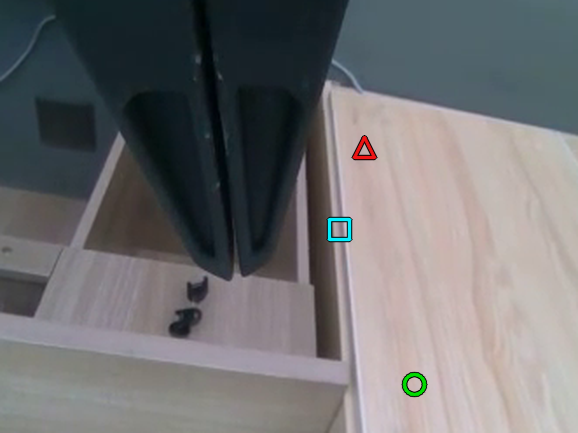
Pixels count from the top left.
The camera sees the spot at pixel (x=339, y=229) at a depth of 0.744 m.
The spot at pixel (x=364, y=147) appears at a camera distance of 0.897 m.
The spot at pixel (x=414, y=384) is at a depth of 0.576 m.
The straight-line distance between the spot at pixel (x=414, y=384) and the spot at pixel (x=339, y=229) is 0.238 m.
